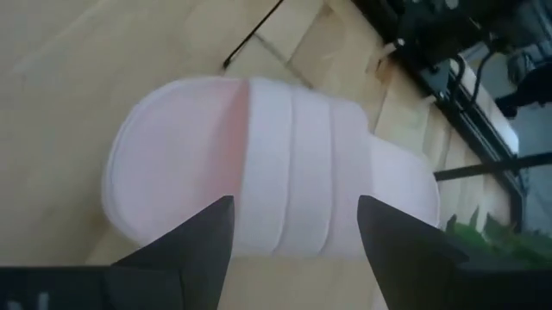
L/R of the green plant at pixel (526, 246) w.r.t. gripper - Right
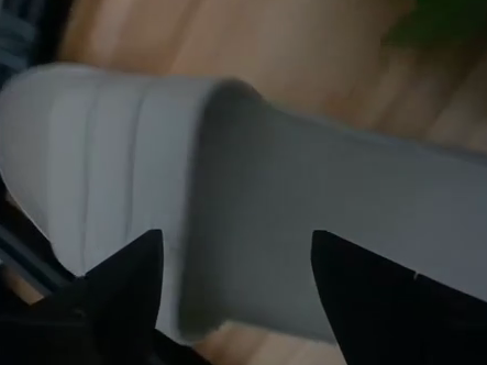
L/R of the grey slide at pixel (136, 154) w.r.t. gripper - Left
